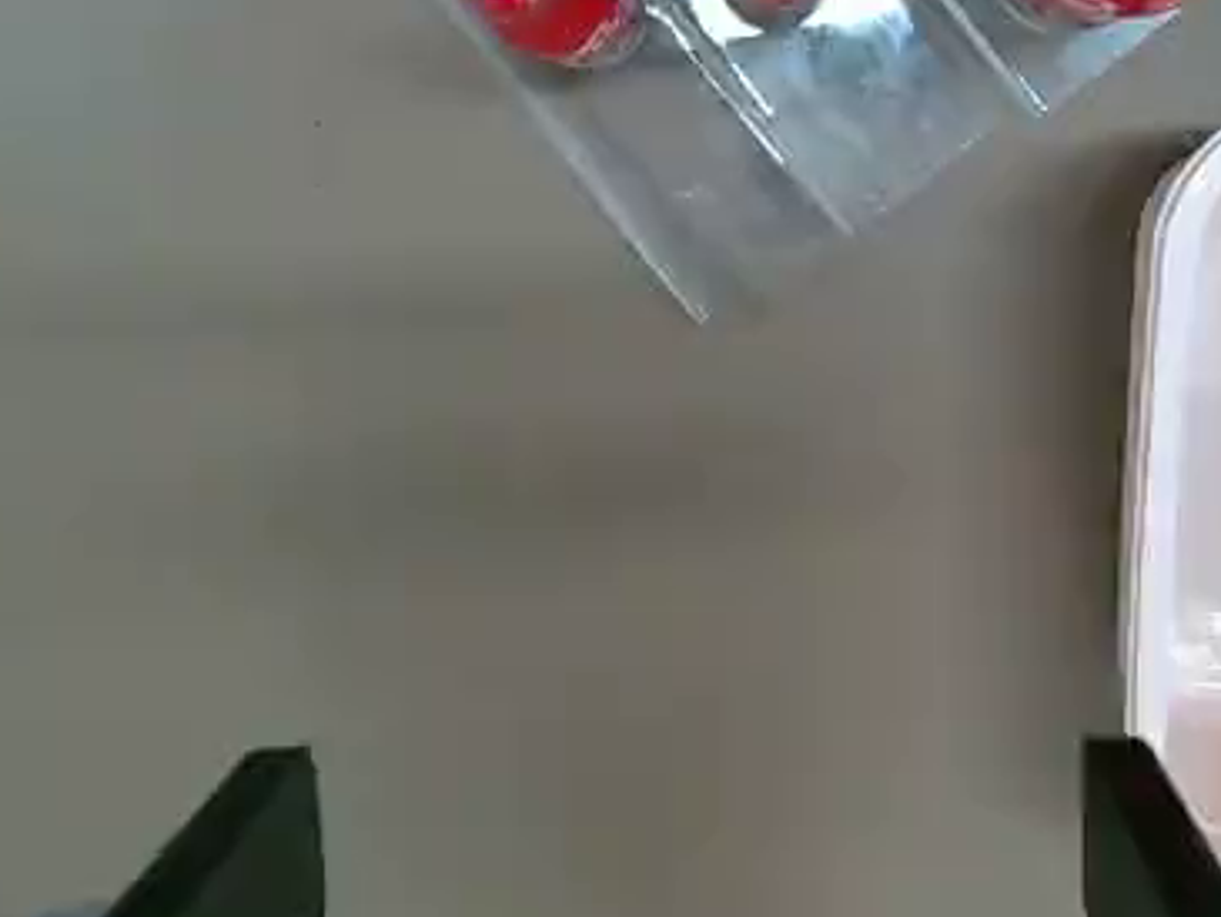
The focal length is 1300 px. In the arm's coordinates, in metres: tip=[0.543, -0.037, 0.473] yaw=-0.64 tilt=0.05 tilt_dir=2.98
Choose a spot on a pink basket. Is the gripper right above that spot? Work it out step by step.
Pink basket: pixel (1169, 460)
Spot straight below the gripper: (812, 277)
Offset right in the picture ≈ 0.136 m
Offset up in the picture ≈ -0.053 m
Picture right, in the arm's axes = (cos(yaw), sin(yaw)) = (cos(-0.64), sin(-0.64)) = (0.802, -0.597)
Picture up, in the arm's axes = (-sin(yaw), cos(yaw)) = (0.597, 0.802)
Move = offset right · picture right + offset up · picture up = 0.136 · (0.802, -0.597) + (-0.053) · (0.597, 0.802) = (0.077, -0.124) m
Goal = tip + move = (0.543, -0.037) + (0.077, -0.124) = (0.620, -0.161) m
Length of the move = √(0.077² + (-0.124)²) = 0.146 m
Lined up (within 0.02 m)? 0.146 ≥ 0.02, so no
